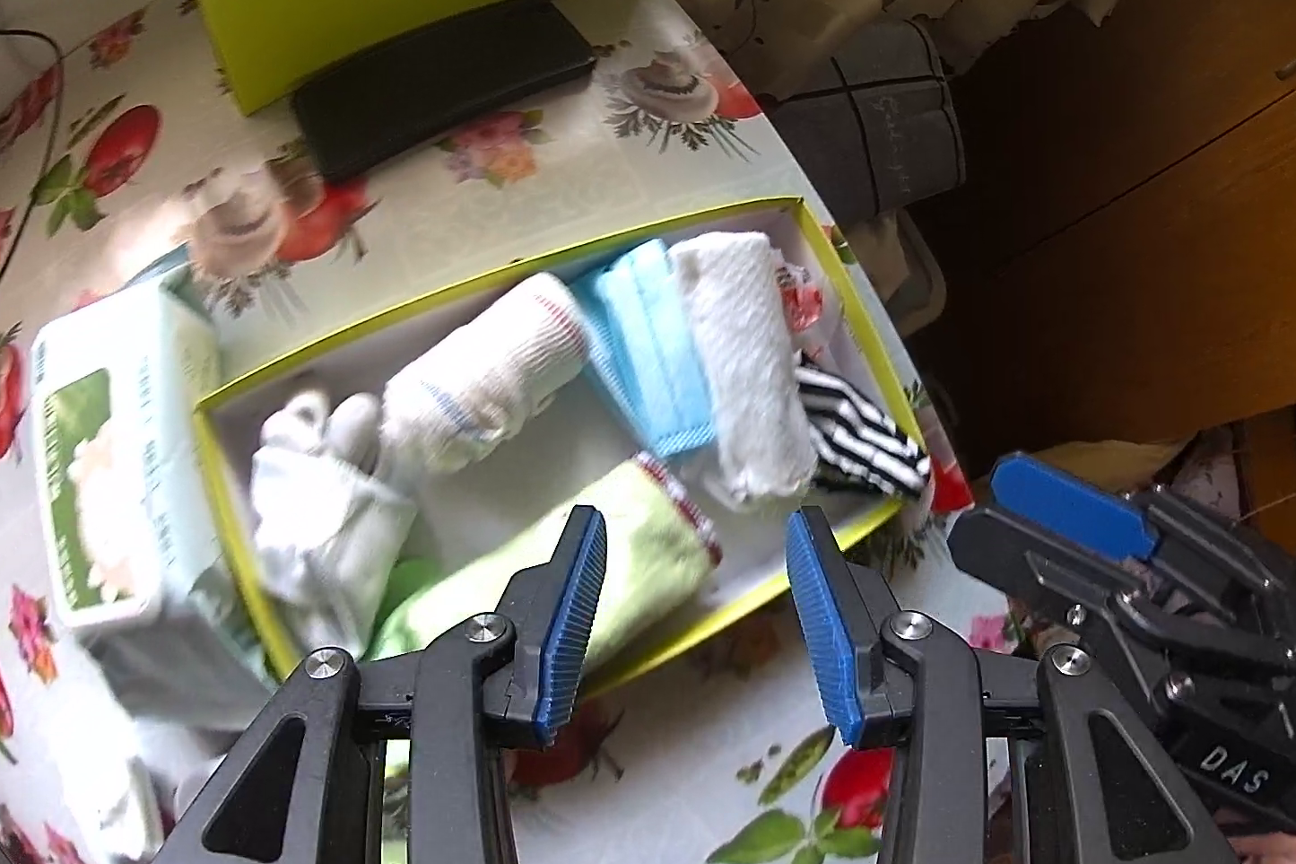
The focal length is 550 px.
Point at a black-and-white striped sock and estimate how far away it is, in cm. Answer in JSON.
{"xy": [862, 440], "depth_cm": 22.4}
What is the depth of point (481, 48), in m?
0.25
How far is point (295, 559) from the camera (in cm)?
13.4
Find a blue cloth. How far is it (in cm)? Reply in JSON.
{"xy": [651, 354], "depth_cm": 20.7}
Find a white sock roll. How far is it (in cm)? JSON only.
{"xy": [490, 381], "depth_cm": 17.2}
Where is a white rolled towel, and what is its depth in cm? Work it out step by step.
Position in the image: (750, 363)
Edge pixels: (725, 232), (767, 500)
Apparent size = √((767 - 725)² + (500 - 232)²) = 271 px
Real size ≈ 10.0 cm
Depth = focal length · real size / apparent size = 550 · 10.0 / 271 = 20.3 cm
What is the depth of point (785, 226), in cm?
26.3
